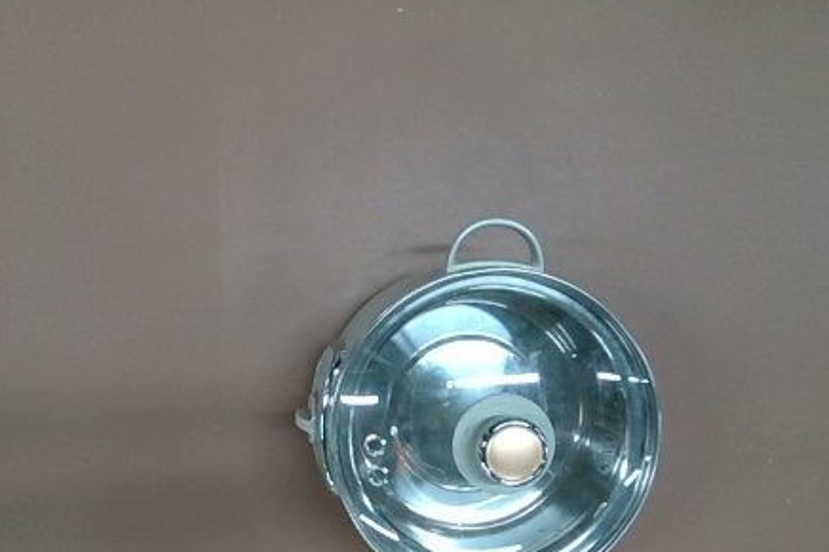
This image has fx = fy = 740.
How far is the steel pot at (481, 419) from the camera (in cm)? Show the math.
Actual size ≈ 23.8 cm
Opposite edges: (369, 542), (606, 311)
Apparent size = √((606 - 369)² + (542 - 311)²) = 331 px
Depth = focal length · actual size / apparent size = 740 · 23.8 / 331 = 53.2 cm
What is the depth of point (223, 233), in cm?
64.3
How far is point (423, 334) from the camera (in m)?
0.627
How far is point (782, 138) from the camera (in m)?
0.652
